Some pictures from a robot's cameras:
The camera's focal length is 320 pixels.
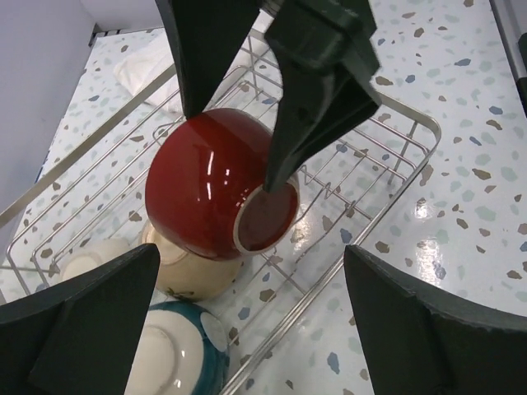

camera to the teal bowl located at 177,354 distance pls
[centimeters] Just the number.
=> 27.2
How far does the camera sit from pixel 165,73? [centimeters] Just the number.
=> 39.2
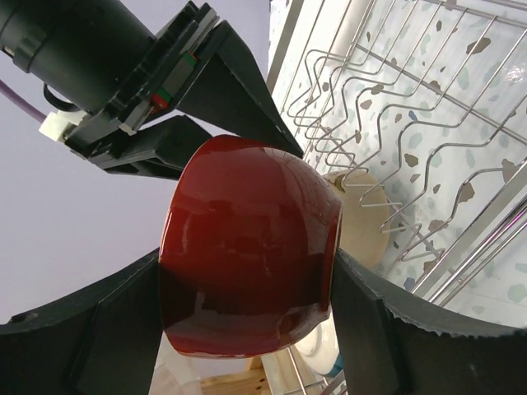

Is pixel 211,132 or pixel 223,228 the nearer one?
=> pixel 223,228
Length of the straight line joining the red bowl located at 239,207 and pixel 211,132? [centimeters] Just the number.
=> 55.7
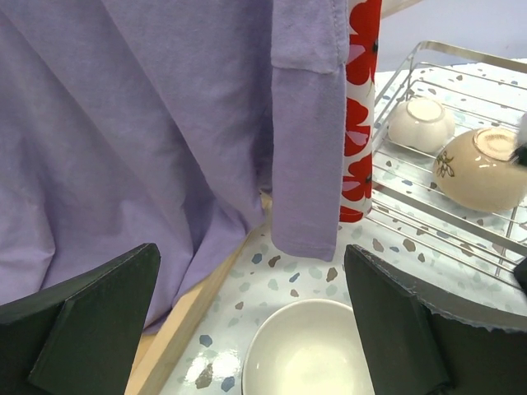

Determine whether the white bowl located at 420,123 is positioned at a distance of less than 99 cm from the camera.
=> yes
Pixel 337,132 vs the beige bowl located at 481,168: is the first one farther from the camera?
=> no
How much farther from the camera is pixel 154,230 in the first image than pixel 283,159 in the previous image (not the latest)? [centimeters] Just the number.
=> 18.0
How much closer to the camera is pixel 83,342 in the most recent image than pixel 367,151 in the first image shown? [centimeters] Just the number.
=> 32.7
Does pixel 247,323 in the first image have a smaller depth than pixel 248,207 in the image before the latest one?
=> no
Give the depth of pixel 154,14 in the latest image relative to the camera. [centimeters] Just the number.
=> 17.0
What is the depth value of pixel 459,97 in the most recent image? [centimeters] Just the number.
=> 58.1
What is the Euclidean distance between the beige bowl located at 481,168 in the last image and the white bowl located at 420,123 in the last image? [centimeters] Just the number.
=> 11.6
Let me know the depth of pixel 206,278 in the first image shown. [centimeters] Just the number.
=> 31.9
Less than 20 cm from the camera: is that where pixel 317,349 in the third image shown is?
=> no
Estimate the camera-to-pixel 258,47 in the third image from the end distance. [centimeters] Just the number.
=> 51.2
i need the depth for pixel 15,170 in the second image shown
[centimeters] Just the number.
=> 50.0
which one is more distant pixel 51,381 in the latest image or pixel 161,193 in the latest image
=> pixel 161,193 in the latest image
